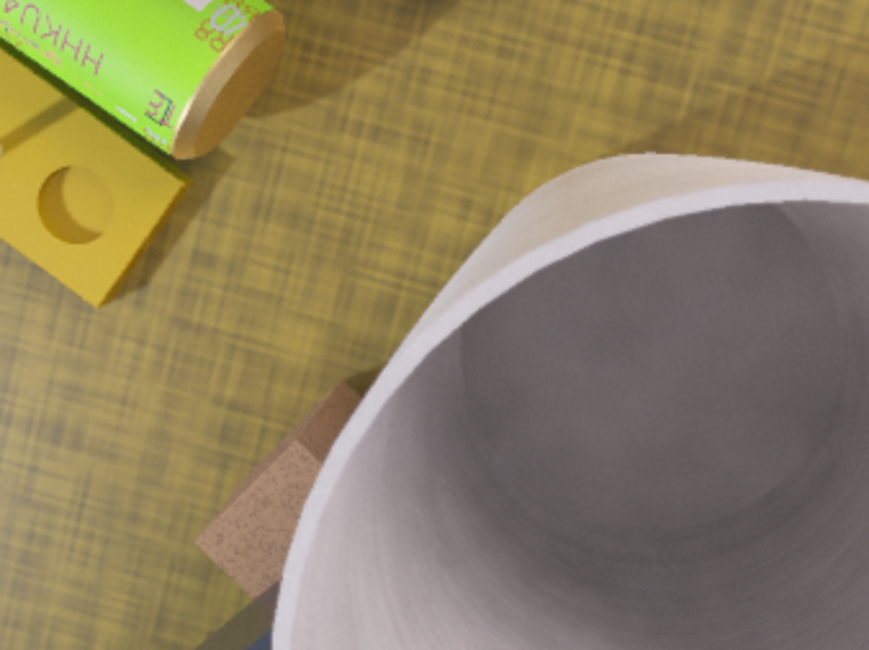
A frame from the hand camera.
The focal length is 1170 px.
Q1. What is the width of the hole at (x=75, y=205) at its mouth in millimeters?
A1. ~25 mm

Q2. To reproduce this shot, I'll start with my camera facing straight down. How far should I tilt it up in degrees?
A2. ~12°

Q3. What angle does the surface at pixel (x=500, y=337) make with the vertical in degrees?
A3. ~90°

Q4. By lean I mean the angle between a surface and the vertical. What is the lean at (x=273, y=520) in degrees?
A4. ~90°

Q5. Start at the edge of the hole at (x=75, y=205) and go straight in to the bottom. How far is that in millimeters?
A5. ~5 mm

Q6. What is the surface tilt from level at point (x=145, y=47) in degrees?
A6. ~2°

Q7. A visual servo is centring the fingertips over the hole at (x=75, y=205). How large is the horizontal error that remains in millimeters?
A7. ~142 mm

